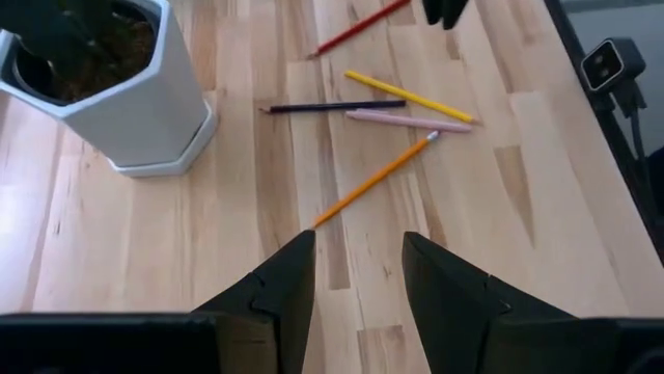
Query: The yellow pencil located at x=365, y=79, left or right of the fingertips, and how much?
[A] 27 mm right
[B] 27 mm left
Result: [A]
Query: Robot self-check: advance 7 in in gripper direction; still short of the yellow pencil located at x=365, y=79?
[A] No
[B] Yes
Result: [B]
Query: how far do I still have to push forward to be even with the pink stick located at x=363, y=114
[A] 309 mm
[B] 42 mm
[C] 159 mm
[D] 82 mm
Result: [A]
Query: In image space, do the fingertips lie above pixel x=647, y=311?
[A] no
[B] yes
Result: [B]
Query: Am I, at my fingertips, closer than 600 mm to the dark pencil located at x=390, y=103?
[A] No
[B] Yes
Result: [B]
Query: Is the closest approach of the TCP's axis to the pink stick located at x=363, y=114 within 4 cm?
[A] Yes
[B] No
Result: [A]
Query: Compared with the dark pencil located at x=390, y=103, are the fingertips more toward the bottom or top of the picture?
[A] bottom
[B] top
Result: [A]
